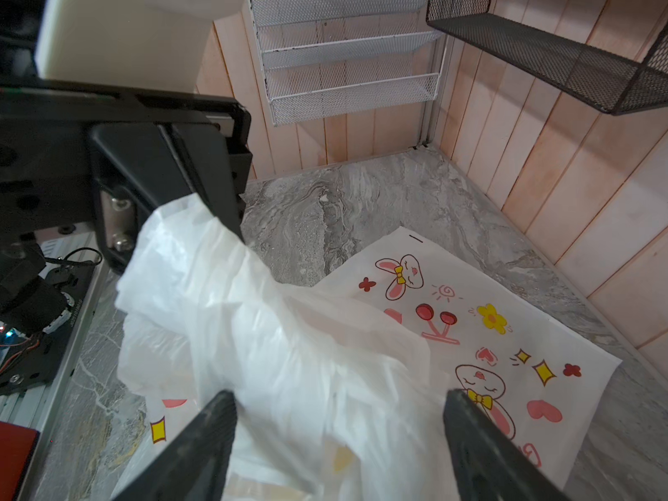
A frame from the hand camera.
1. i need the depth for pixel (267, 434)
Give it in millimetres.
Roughly 92 mm.
2. Depth to pixel (158, 218), please. Give it in millimetres.
Roughly 89 mm.
3. Estimate the distance from the camera to pixel (108, 355). Give it in millimetres.
Roughly 395 mm.
4. Is it pixel (589, 137) or pixel (54, 115) that's closer to the camera?
Pixel (54, 115).
5. How much distance separates the camera from pixel (35, 352)? Give it in millimetres.
Roughly 394 mm.
6. At what distance from the camera does pixel (610, 350) appear? Give it in millimetres.
Roughly 344 mm.
7. Roughly how far is pixel (158, 218) from pixel (589, 137) in the actual scene? Give it in millimetres.
Roughly 514 mm.
